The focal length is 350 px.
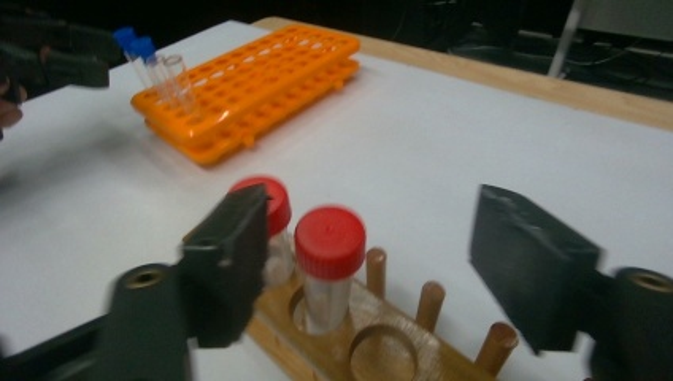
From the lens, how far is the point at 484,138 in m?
0.331

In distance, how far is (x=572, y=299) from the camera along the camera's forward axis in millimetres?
66

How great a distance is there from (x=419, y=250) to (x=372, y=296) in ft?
0.403

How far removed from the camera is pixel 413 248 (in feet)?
0.816

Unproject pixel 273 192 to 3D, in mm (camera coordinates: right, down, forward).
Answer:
(-20, 1, 110)

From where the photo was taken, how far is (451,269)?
234mm

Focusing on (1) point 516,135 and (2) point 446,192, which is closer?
(2) point 446,192

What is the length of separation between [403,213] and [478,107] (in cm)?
17.6

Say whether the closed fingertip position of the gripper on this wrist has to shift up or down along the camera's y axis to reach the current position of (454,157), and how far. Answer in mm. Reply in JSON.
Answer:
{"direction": "up", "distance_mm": 36}

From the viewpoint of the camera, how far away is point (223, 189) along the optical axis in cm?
31.4

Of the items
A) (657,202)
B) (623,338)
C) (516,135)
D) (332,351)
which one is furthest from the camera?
(516,135)

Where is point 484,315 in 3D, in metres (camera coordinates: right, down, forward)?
(0.091, 0.076, 0.209)

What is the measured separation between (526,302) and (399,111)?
324 millimetres

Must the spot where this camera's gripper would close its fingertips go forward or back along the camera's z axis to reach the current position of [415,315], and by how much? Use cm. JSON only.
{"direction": "forward", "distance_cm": 10.1}

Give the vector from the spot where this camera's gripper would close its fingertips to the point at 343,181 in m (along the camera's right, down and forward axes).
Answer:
(-0.002, -0.014, 0.194)

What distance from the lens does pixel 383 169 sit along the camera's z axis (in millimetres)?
314

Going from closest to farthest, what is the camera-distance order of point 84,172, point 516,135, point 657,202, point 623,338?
point 623,338, point 657,202, point 516,135, point 84,172

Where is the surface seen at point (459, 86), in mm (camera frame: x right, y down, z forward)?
(145, -122, 404)

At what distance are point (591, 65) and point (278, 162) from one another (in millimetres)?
1883

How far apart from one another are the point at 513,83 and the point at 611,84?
1.486 m

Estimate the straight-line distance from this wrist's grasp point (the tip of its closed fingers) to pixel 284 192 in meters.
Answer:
0.026

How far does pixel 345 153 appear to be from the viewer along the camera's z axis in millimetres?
335

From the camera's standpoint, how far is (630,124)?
0.325 metres

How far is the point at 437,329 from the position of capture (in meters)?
0.206

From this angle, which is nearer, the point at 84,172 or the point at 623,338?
the point at 623,338

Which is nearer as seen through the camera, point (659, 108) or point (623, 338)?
point (623, 338)

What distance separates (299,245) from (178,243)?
21.1cm
